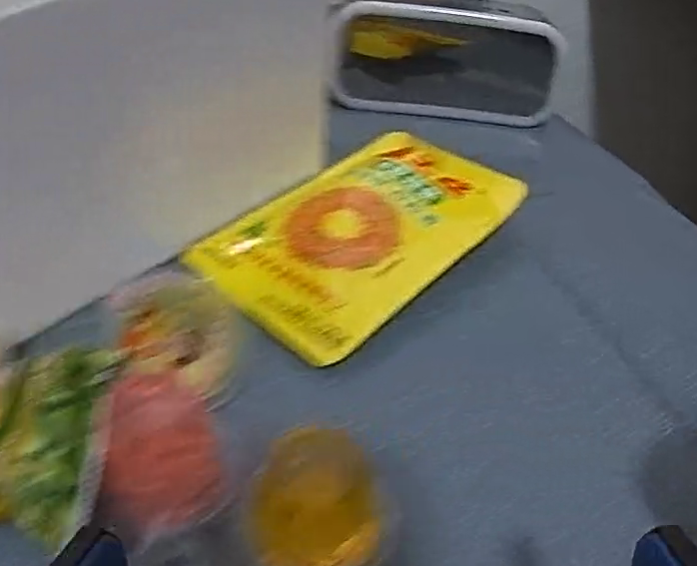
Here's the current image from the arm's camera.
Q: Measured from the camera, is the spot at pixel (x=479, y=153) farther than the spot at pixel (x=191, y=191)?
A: yes
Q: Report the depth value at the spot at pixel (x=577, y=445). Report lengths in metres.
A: ~0.188 metres
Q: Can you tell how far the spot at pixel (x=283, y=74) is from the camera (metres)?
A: ~0.239 metres
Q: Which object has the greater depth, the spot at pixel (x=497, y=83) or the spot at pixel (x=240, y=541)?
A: the spot at pixel (x=497, y=83)
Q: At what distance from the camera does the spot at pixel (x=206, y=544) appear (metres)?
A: ~0.156 metres
